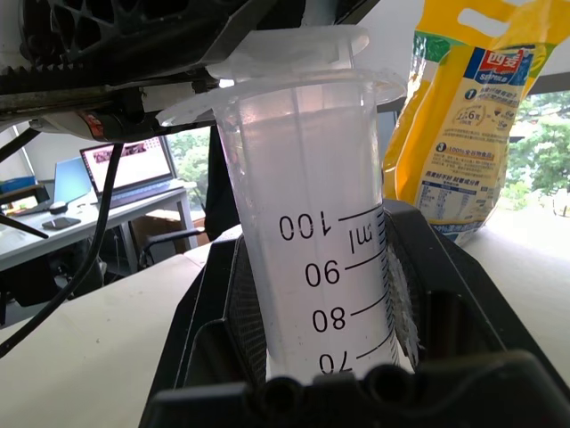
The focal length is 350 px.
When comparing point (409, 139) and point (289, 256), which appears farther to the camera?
point (409, 139)

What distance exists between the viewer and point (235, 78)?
0.234ft

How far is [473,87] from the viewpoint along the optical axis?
330 millimetres

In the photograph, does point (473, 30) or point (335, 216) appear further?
point (473, 30)

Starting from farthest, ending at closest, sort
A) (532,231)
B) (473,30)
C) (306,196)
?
(532,231)
(473,30)
(306,196)

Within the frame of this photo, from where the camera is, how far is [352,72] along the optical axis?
7.1cm

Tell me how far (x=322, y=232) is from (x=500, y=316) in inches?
1.43

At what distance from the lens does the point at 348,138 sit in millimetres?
73

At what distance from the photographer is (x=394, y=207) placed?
0.287 ft

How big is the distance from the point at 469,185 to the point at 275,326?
0.34 metres

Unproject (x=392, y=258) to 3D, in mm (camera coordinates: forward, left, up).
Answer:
(81, -26, -10)

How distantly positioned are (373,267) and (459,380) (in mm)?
29

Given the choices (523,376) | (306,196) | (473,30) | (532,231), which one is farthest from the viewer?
(532,231)

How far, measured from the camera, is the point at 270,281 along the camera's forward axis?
0.08m

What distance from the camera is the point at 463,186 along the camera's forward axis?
0.36 metres

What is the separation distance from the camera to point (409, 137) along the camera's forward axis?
354 millimetres

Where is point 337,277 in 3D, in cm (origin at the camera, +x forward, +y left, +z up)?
(7.6, -1.2, -1.4)

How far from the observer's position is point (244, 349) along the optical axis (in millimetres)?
67

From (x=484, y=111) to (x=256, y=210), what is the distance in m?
0.34

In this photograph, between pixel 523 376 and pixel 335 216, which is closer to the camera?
pixel 523 376

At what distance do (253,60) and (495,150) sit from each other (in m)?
0.36

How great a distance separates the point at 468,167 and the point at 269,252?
0.34 m

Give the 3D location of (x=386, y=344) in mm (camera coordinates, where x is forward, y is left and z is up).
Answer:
(85, -26, -32)
